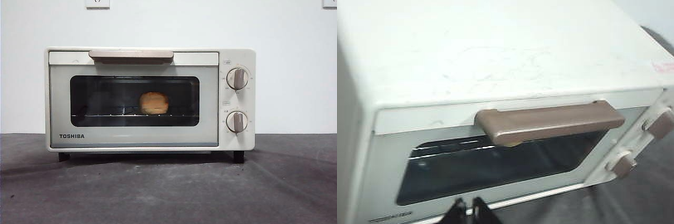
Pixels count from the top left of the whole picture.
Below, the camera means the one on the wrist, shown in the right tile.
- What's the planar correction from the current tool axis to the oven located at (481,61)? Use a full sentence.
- The gripper is lined up with the oven located at (481,61) once it moves 0.9 cm to the right and 1.1 cm up.
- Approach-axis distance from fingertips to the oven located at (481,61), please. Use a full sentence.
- Looking down the gripper's axis, the fingertips are behind the oven located at (481,61) by 18.0 cm.
